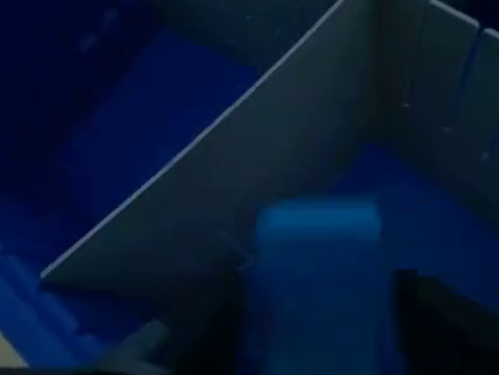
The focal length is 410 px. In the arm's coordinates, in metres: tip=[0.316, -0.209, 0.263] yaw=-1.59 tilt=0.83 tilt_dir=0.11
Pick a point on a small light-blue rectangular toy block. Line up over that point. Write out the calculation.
Small light-blue rectangular toy block: pixel (316, 290)
Going straight down, the gripper lands at: (318, 285)
Gap right in the image ~ 0.000 m
Gap up in the image ~ -0.003 m
Image right, in the arm's axes = (cos(yaw), sin(yaw)) = (cos(-1.59), sin(-1.59)) = (-0.019, -1.000)
Image up, in the arm's axes = (-sin(yaw), cos(yaw)) = (1.000, -0.019)
Move = gap right * image right + gap up * image up = 0.000 * (-0.019, -1.000) + (-0.003) * (1.000, -0.019) = (-0.003, 0.000) m
Target = tip + move = (0.316, -0.209) + (-0.003, 0.000) = (0.313, -0.209) m
Length of the move = sqrt((-0.003)**2 + 0.000**2) = 0.003 m
Lined up before moving (within 0.02 m)? 0.003 < 0.02, so yes
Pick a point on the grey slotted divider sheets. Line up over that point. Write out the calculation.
Grey slotted divider sheets: pixel (252, 137)
Going straight down, the gripper lands at: (318, 285)
Gap right in the image ~ -0.037 m
Gap up in the image ~ 0.110 m
Image right, in the arm's axes = (cos(yaw), sin(yaw)) = (cos(-1.59), sin(-1.59)) = (-0.019, -1.000)
Image up, in the arm's axes = (-sin(yaw), cos(yaw)) = (1.000, -0.019)
Move = gap right * image right + gap up * image up = -0.037 * (-0.019, -1.000) + 0.110 * (1.000, -0.019) = (0.111, 0.035) m
Target = tip + move = (0.316, -0.209) + (0.111, 0.035) = (0.427, -0.174) m
Length of the move = sqrt(0.111**2 + 0.035**2) = 0.116 m
Lined up before moving (within 0.02 m)? 0.116 >= 0.02, so no
